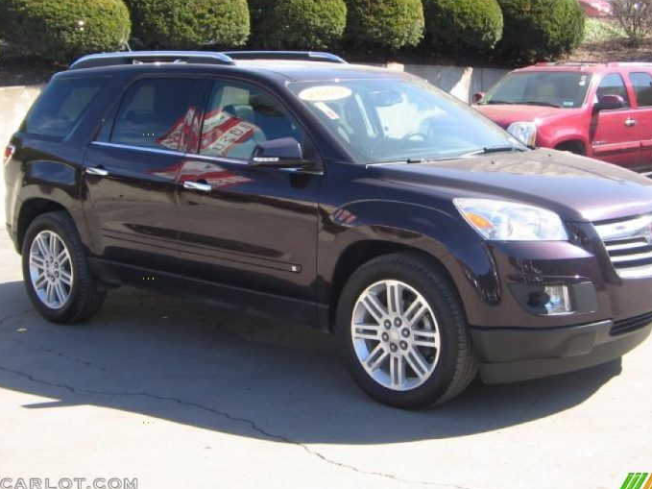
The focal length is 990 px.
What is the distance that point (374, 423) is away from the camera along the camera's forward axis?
5.09 m

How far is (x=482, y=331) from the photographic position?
15.9 ft

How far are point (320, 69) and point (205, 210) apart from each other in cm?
117

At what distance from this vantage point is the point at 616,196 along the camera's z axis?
5.23 m

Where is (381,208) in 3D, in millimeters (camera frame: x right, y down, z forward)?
(293, -187, 5187)

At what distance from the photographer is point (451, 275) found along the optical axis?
16.1 feet

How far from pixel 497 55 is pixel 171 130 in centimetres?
1202

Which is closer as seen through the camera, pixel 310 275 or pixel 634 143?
pixel 310 275

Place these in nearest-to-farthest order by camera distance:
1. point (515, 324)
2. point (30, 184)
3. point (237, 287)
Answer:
1. point (515, 324)
2. point (237, 287)
3. point (30, 184)

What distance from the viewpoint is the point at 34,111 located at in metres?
7.49

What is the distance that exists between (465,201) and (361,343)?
38.1 inches

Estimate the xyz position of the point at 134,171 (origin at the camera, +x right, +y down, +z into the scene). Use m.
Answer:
(-1.24, -0.47, 6.41)

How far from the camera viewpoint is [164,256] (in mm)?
6316

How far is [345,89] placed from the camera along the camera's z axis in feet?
19.8

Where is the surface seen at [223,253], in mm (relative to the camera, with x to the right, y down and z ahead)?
(-616, 52, 5937)

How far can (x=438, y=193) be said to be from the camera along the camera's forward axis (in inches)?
200

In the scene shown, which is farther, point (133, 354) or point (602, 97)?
point (602, 97)

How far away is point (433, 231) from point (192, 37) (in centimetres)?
887

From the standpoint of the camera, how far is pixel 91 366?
6229 mm

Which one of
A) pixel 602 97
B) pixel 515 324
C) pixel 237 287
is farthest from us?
pixel 602 97

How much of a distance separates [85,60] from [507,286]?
4.04m

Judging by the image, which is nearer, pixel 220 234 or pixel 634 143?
pixel 220 234

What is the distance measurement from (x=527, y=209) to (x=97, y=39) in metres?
8.57
